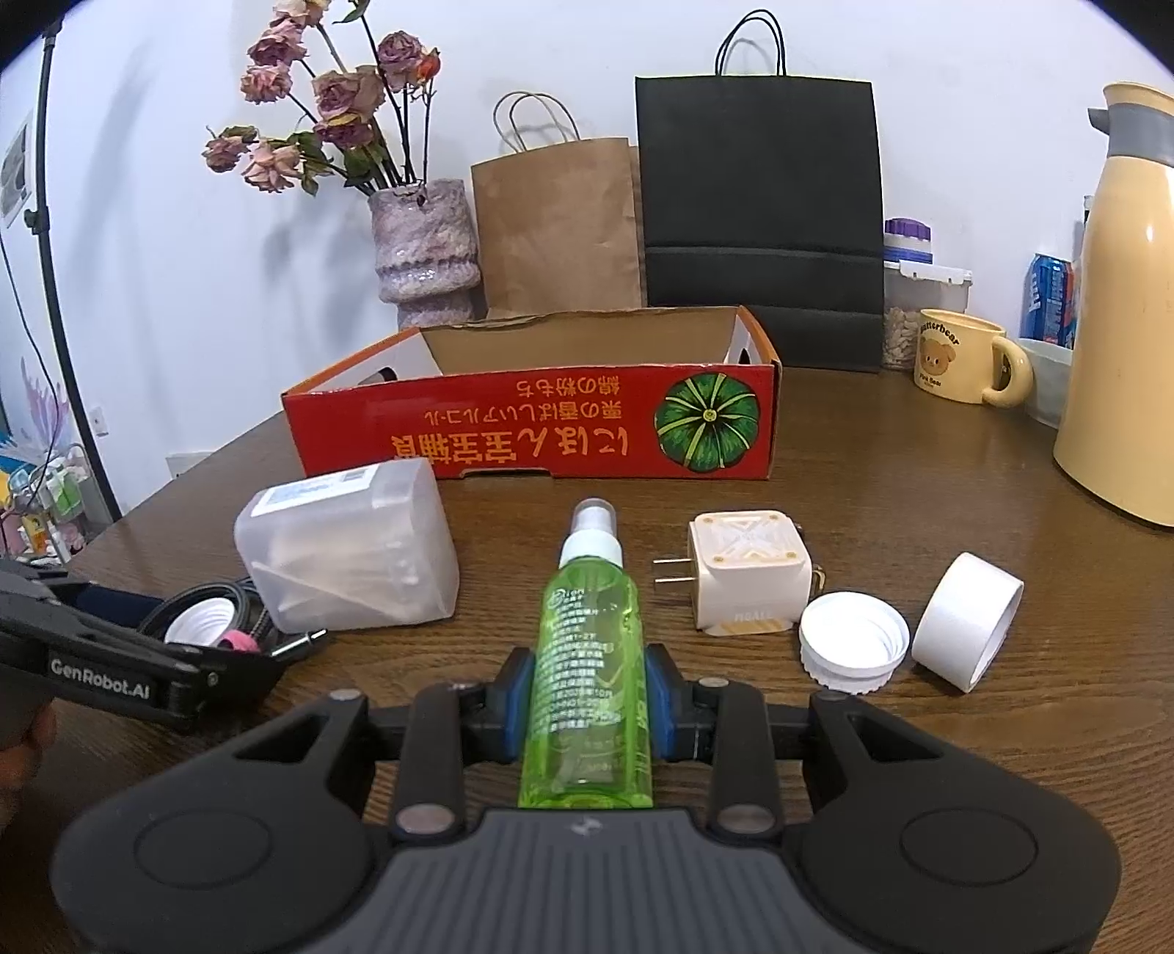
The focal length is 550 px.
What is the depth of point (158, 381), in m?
0.938
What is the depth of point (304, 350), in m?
0.812
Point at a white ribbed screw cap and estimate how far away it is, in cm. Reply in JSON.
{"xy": [855, 650], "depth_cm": 16.8}
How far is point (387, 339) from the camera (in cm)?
46.7
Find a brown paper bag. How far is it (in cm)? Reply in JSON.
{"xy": [555, 228], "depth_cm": 56.9}
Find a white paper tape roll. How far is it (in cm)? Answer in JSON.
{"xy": [965, 621], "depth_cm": 14.4}
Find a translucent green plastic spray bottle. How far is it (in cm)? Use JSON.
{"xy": [588, 661], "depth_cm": 11.9}
